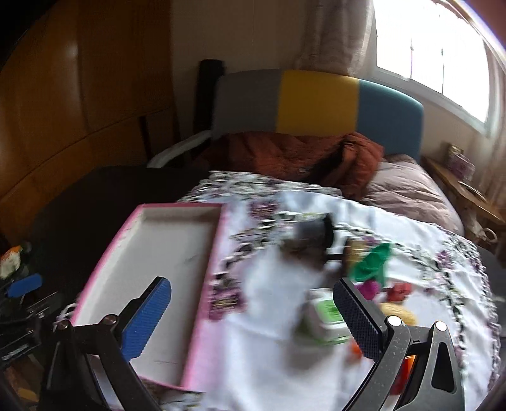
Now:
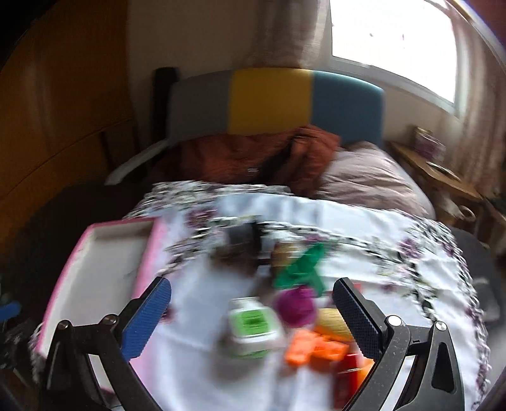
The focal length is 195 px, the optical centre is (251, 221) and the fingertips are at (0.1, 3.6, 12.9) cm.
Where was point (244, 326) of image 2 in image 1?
[329, 313]
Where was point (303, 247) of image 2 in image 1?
[365, 247]
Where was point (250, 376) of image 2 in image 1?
[321, 364]
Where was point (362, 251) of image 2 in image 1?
[408, 256]
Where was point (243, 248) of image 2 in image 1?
[311, 242]
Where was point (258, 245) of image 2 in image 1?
[329, 241]
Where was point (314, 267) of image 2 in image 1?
[382, 264]
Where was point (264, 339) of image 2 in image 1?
[344, 326]
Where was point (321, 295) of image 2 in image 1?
[381, 291]
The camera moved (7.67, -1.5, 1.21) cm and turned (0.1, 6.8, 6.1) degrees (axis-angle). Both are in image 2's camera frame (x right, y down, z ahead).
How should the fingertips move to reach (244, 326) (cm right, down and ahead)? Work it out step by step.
Same point in image 1: (329, 313)
Lens distortion: too large to triangulate
Depth by eye ≈ 17.4 cm
Right of the camera ≈ -0.8 cm
Down from the camera ≈ 10.5 cm
Offset = (right, down, depth) - fingertips = (-0.8, 10.5, 17.4) - (0.1, 3.6, 12.9) = (-0.9, 6.9, 4.5) cm
Would closing now pinch that exact spot? no
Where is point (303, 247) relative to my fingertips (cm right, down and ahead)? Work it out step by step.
Same point in image 1: (365, 247)
Lens distortion: too large to triangulate
Depth by eye ≈ 31.6 cm
Right of the camera ≈ 8.6 cm
Down from the camera ≈ 4.4 cm
Offset = (right, down, depth) - fingertips = (8.6, 4.4, 31.6) - (0.1, 3.6, 12.9) = (8.5, 0.8, 18.7) cm
Would closing now pinch that exact spot? no
